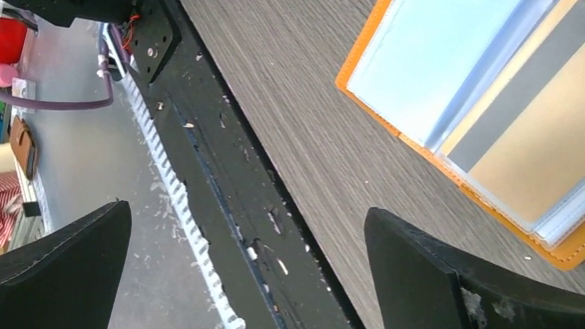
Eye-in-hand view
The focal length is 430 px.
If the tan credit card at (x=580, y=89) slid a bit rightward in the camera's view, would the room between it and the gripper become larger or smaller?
Larger
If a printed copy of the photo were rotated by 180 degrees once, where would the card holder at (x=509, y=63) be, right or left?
Left
